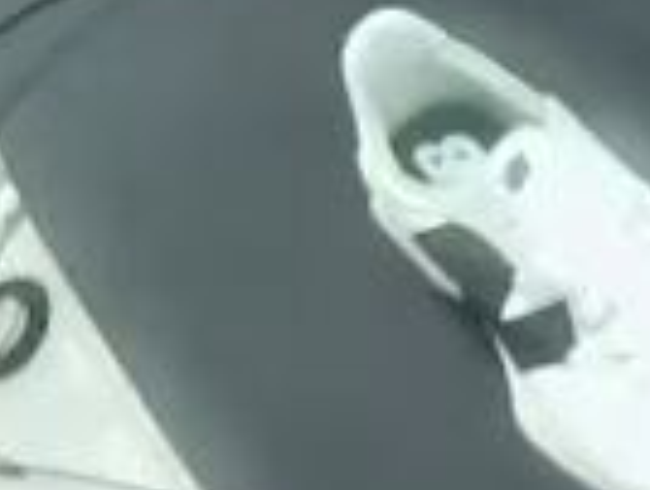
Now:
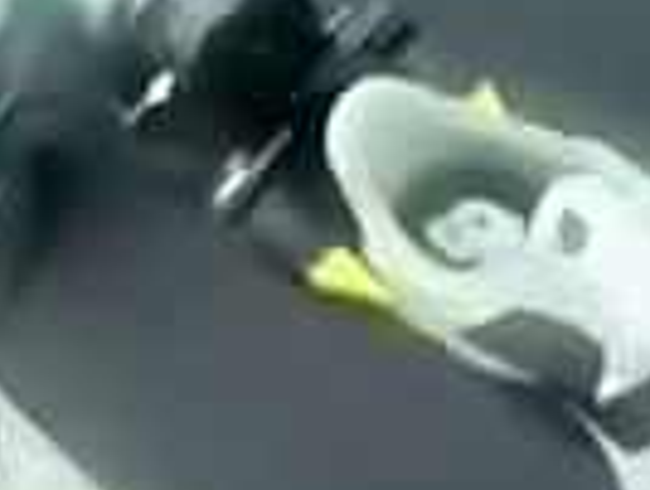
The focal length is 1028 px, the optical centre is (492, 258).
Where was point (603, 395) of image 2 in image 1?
[508, 314]
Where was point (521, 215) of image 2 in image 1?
[487, 152]
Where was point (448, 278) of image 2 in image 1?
[415, 191]
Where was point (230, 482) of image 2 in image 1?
[205, 348]
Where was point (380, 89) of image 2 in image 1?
[396, 20]
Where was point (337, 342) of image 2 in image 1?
[323, 249]
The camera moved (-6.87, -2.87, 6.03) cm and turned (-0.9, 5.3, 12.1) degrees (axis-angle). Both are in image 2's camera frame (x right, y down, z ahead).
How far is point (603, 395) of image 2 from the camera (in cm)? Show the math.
Match in image 1: (508, 314)
Lens distortion: small
With the camera's turn undone = (508, 314) rotated by (0.9, -5.3, -12.1) degrees = (423, 303)
Disparity in x = 423 - 603 = -180 px
Pixels from centre = 423 - 492 = -69 px
Depth = (focal length * move right - pixels from centre * move ahead) / disparity = (1028 * (-6.87) - (-69) * 6.03) / (-180) = (-7062.36 - (-416.07)) / (-180) = -6646.29 / (-180) = 36.9 cm
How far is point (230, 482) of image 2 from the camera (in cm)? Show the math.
Match in image 1: (205, 348)
Lens distortion: too large to triangulate
Depth ≈ 46.6 cm
